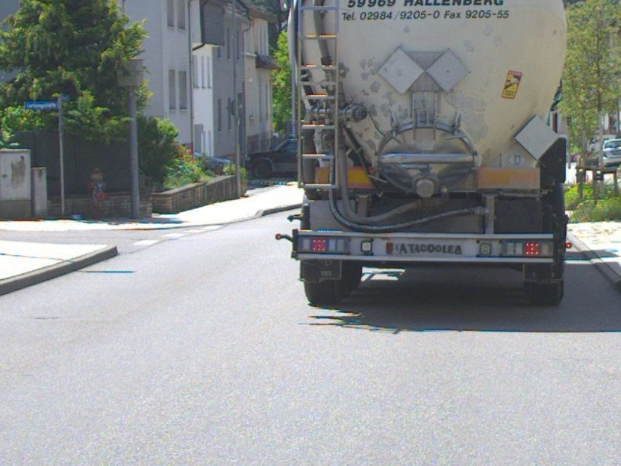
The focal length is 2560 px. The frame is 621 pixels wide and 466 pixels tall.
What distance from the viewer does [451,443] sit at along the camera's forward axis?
13.4 meters

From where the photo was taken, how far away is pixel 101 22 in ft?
175

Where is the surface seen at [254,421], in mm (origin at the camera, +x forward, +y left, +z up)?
(14464, 312, -1057)

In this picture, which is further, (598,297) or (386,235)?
(598,297)

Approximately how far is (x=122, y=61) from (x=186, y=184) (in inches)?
397

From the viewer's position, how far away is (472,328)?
21.9 meters

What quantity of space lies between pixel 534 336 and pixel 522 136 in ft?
7.38

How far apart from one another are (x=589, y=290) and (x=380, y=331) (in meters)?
6.17

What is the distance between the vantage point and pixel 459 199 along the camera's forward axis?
24.9 meters

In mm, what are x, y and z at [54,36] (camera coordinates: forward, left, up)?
(52341, 5226, 3981)

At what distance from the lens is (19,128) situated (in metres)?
52.9

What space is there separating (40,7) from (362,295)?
3369 cm

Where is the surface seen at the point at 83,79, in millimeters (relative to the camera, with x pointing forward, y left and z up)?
(51982, 4602, 3094)

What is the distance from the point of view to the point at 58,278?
1141 inches

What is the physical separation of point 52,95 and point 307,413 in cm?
3830

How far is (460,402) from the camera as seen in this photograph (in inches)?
608

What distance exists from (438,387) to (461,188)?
602 centimetres

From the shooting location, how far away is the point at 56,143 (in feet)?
168

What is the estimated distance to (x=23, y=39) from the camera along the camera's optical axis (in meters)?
57.2
